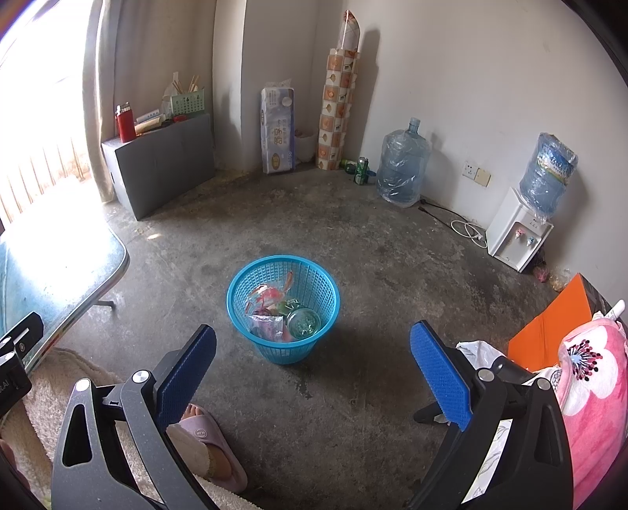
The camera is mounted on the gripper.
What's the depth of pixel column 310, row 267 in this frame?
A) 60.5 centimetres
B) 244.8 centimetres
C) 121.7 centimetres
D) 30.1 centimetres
A
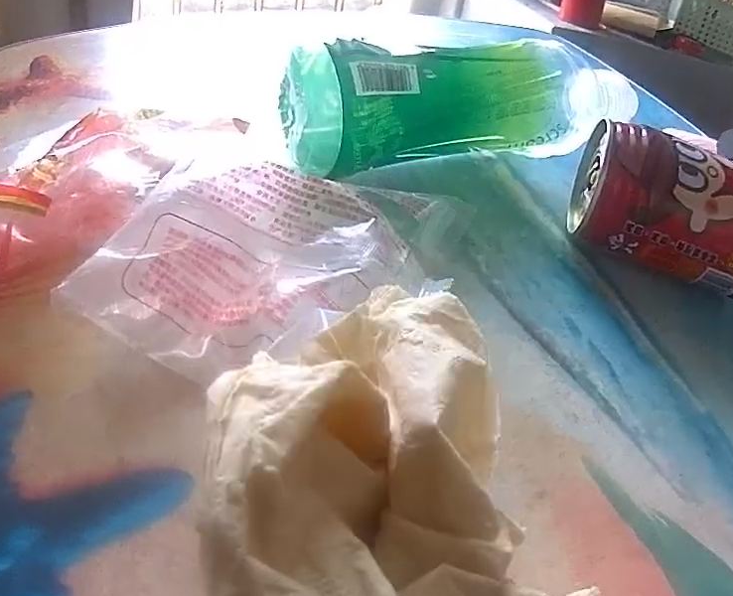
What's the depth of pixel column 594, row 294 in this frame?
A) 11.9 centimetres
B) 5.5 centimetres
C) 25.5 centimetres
C
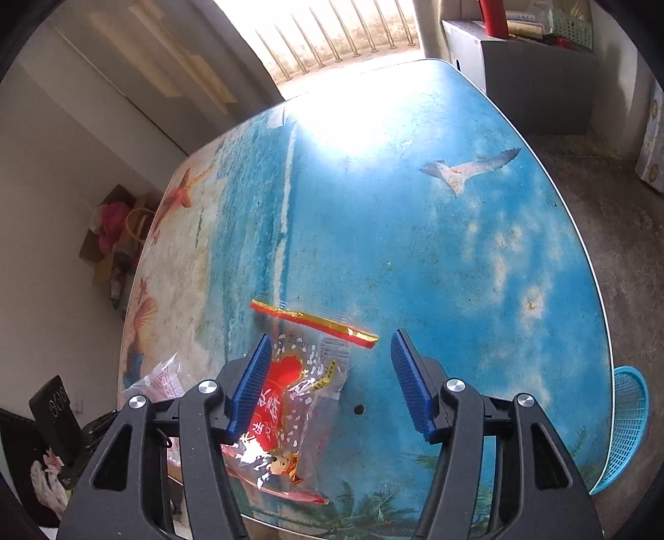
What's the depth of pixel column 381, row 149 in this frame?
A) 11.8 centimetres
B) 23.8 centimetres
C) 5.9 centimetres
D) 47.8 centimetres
B
